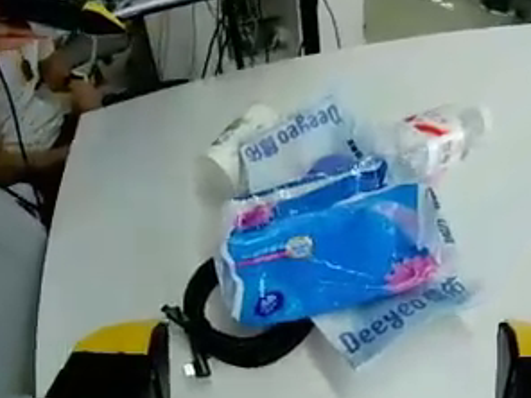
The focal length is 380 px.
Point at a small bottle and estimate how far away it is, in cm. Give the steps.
Position in the image: (438, 137)
Opposite edges: (422, 111), (457, 161)
Apparent size = √((457 − 422)² + (161 − 111)²) = 61 px
True size ≈ 6.0 cm
Depth = focal length × true size / apparent size = 380 × 6.0 / 61 = 37.4 cm
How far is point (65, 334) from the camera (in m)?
0.235
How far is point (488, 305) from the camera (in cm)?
25.5
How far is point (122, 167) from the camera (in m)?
0.408
